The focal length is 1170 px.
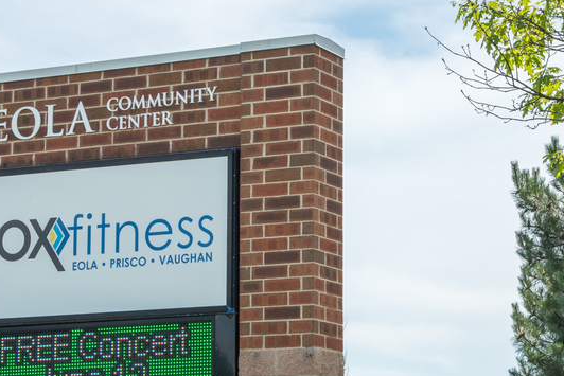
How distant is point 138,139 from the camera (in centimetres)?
1262

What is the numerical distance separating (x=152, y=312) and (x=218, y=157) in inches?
69.5

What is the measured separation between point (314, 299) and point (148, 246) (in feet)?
6.11

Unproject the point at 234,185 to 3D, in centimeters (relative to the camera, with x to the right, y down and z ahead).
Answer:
(-49, -2, 1213)

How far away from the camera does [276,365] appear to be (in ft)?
38.0

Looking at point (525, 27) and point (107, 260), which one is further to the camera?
point (107, 260)

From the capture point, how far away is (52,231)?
12544mm

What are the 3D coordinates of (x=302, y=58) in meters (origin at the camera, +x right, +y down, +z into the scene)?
(0.21, -1.34, 12.26)

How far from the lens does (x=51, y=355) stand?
12.1 m

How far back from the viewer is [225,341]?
11656 millimetres

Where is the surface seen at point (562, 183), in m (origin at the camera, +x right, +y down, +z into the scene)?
(5.53, -0.08, 23.07)

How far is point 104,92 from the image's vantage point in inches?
507

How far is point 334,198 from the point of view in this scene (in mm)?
12240

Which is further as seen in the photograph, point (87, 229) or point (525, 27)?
point (87, 229)

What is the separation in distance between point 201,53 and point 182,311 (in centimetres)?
282

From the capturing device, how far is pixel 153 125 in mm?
12600

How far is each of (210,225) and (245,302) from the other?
894 mm

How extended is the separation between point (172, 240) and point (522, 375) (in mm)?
12127

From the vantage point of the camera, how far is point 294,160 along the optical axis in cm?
1201

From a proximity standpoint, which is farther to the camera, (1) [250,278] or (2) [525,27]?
(1) [250,278]

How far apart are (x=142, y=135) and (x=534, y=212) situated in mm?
12955
